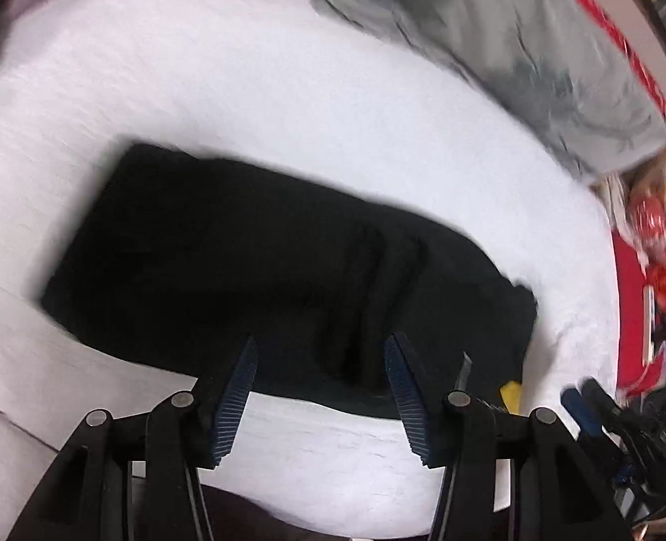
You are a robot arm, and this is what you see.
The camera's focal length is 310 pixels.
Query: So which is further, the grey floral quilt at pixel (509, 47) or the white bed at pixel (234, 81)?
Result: grey floral quilt
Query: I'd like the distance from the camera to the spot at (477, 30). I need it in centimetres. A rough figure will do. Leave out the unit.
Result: 28
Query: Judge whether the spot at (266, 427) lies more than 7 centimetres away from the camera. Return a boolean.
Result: true
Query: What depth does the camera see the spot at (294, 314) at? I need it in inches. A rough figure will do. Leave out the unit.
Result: 7
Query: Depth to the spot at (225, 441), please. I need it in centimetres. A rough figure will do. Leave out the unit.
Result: 7
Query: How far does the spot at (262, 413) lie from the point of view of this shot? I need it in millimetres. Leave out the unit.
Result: 171
